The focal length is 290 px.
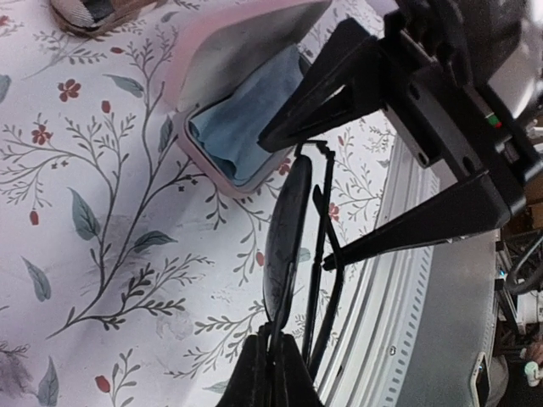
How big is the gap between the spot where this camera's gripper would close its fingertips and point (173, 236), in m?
0.100

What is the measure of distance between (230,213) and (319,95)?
101 millimetres

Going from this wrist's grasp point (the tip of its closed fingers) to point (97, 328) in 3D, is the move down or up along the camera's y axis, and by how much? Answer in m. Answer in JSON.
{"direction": "down", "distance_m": 0.020}

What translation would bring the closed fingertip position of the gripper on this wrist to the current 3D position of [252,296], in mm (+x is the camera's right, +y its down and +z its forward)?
(-12, 14, 96)

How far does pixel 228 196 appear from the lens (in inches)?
7.74

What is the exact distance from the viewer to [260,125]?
0.710 feet

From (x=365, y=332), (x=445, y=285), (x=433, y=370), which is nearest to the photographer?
(x=365, y=332)

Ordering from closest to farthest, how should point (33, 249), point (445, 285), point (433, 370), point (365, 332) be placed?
point (33, 249) → point (365, 332) → point (433, 370) → point (445, 285)

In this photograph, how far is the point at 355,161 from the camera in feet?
0.949

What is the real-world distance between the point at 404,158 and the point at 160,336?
1.141 feet

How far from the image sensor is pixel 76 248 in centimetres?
13.5

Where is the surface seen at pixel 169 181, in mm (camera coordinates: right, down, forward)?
(-63, -11, 176)

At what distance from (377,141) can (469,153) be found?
0.807 ft

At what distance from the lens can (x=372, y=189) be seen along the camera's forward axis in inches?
11.67

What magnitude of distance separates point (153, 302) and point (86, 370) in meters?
0.059

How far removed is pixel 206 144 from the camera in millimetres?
189

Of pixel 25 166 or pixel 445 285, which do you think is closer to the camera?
pixel 25 166

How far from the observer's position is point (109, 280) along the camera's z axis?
141 millimetres

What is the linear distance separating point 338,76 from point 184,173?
11.3 cm

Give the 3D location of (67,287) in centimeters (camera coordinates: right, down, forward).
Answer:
(-11.0, 4.8, 12.7)

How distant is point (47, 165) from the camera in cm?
13.3

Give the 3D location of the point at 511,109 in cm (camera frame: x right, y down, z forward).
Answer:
(9.8, -3.6, 8.5)

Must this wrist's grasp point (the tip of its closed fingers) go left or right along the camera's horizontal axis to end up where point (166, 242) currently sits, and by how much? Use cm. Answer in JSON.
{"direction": "left", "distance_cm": 6.2}

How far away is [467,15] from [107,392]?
0.217m

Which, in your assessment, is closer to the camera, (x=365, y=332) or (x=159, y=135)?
(x=159, y=135)

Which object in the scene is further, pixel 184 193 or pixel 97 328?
pixel 184 193

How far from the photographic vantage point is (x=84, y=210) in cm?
14.2
